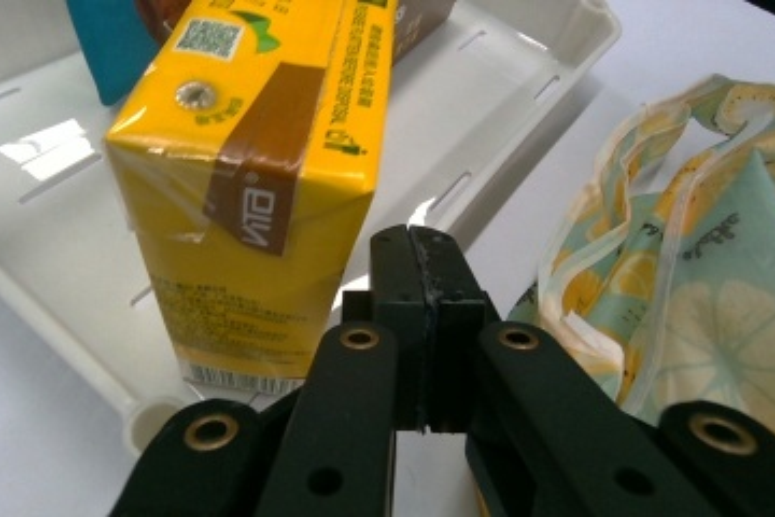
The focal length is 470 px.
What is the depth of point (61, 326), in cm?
15.4
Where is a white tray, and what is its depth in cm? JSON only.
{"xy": [37, 231], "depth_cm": 17.2}
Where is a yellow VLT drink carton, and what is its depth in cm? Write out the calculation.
Position in the image: (242, 141)
Endpoints: (113, 169), (369, 201)
Size in pixels = √((369 − 113)² + (201 − 169)²) = 258 px
Actual size ≈ 4.0 cm
Depth = focal length × actual size / size in pixels = 470 × 4.0 / 258 = 7.3 cm
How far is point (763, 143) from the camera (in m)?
0.119
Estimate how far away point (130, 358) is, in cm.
15.4
